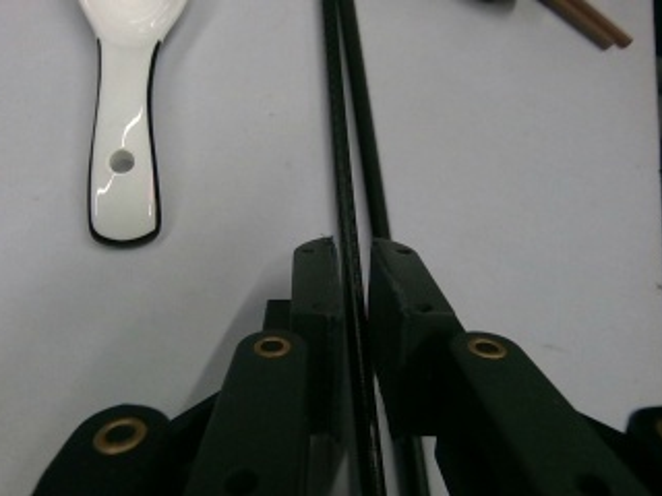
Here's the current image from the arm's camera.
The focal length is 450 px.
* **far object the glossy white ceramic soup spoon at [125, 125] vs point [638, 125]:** point [638, 125]
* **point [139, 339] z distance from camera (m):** 0.10
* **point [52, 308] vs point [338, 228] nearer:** point [52, 308]
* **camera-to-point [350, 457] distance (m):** 0.08
